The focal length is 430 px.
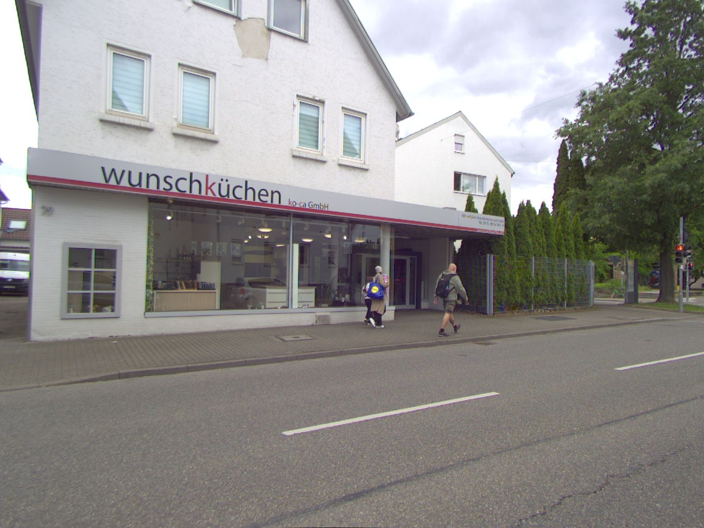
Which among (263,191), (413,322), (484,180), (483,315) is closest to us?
(263,191)

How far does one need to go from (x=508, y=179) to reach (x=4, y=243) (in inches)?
1459

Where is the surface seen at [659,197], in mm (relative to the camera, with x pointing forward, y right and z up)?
(22144, 15307, 3164)

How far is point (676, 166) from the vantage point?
21.7 meters

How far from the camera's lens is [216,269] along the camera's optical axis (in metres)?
12.9

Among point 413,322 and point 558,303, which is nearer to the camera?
point 413,322

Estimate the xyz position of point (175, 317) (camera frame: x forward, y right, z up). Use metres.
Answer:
(9.79, -4.05, -1.17)

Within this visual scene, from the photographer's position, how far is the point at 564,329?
12.5 meters

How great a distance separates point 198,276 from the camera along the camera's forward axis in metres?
12.6

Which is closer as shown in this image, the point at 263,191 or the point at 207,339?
the point at 207,339

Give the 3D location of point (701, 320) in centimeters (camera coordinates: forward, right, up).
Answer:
(1499, 1175, -185)

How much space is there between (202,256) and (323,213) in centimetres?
386

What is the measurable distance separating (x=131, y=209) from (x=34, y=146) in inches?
79.8

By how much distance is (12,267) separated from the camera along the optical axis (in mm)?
24364

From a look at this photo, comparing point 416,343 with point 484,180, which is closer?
point 416,343

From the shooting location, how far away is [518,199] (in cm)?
1748

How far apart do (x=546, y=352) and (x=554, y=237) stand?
37.8ft

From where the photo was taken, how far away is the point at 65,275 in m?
8.94

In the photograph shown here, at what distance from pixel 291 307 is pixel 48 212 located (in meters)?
5.75

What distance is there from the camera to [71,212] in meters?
8.66

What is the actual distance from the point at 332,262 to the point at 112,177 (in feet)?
27.7

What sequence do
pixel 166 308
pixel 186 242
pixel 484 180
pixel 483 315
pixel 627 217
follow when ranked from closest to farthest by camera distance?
pixel 166 308 → pixel 186 242 → pixel 483 315 → pixel 627 217 → pixel 484 180

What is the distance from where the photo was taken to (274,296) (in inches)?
506
